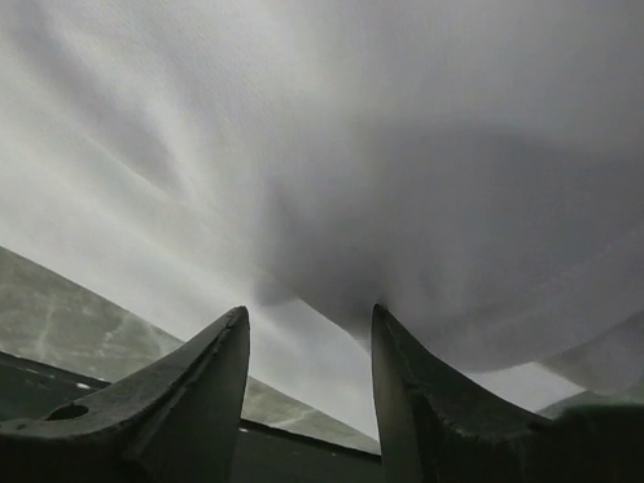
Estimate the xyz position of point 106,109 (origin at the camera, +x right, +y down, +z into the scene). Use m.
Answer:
(-0.055, -0.034, 0.130)

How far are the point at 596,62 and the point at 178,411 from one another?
0.325ft

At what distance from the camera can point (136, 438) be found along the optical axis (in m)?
0.065

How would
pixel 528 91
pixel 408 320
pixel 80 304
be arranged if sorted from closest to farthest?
pixel 528 91 < pixel 408 320 < pixel 80 304

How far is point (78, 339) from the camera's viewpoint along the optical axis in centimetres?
21.2

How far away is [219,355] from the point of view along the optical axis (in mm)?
110

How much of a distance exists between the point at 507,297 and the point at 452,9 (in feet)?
0.254

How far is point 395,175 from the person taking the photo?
0.124 m

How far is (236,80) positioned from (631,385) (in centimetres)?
14.1

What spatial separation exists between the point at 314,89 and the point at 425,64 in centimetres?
2.5

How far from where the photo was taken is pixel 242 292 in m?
0.167

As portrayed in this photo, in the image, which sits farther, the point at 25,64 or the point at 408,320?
the point at 408,320

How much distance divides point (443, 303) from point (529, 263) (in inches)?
1.04

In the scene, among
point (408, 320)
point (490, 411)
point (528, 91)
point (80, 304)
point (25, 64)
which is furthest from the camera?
point (80, 304)

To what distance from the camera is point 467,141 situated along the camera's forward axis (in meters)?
0.115

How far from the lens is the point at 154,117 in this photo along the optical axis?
0.128 meters

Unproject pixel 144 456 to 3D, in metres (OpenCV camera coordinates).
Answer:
(-0.023, 0.028, 0.066)

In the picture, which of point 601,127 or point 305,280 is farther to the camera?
point 305,280

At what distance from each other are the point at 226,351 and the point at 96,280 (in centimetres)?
8.6

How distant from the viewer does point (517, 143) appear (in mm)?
112

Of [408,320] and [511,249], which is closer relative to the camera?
[511,249]

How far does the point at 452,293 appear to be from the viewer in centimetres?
14.3

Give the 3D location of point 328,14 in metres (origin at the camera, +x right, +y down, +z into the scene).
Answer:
(0.001, -0.045, 0.103)
